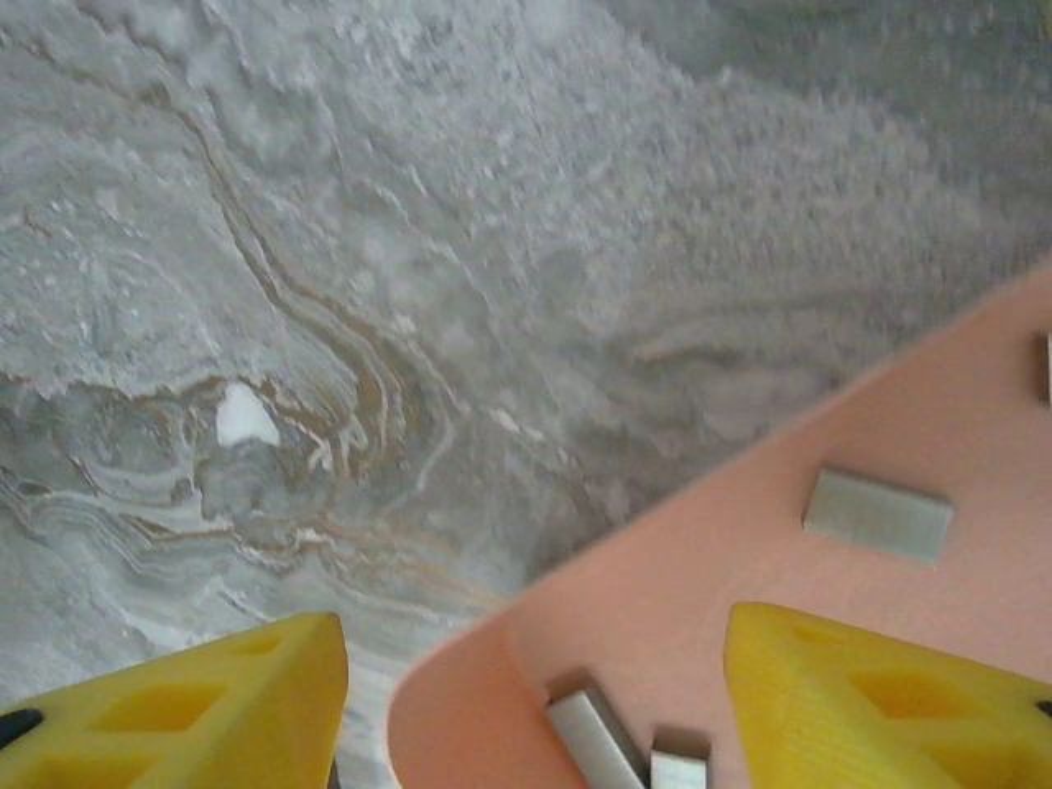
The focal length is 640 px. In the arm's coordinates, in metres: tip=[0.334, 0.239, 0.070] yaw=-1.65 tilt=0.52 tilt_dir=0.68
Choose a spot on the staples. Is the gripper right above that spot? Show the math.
Staples: at (875, 510)
Going straight down, the gripper lands at: (619, 539)
Gap right in the image ~ 0.050 m
Gap up in the image ~ 0.010 m
Image right, in the arm's axes = (cos(yaw), sin(yaw)) = (cos(-1.65), sin(-1.65)) = (-0.079, -0.997)
Image up, in the arm's axes = (-sin(yaw), cos(yaw)) = (0.997, -0.079)
Move = gap right * image right + gap up * image up = 0.050 * (-0.079, -0.997) + 0.010 * (0.997, -0.079) = (0.006, -0.051) m
Target = tip + move = (0.334, 0.239) + (0.006, -0.051) = (0.340, 0.188) m
Length of the move = sqrt(0.006**2 + (-0.051)**2) = 0.051 m
Lined up (within 0.02 m)? 0.051 >= 0.02, so no
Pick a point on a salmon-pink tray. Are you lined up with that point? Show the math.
Salmon-pink tray: at (789, 559)
Going straight down, the gripper lands at: (619, 539)
Gap right in the image ~ 0.035 m
Gap up in the image ~ -0.002 m
Image right, in the arm's axes = (cos(yaw), sin(yaw)) = (cos(-1.65), sin(-1.65)) = (-0.079, -0.997)
Image up, in the arm's axes = (-sin(yaw), cos(yaw)) = (0.997, -0.079)
Move = gap right * image right + gap up * image up = 0.035 * (-0.079, -0.997) + (-0.002) * (0.997, -0.079) = (-0.005, -0.035) m
Target = tip + move = (0.334, 0.239) + (-0.005, -0.035) = (0.329, 0.204) m
Length of the move = sqrt((-0.005)**2 + (-0.035)**2) = 0.035 m
Lined up (within 0.02 m)? 0.035 >= 0.02, so no
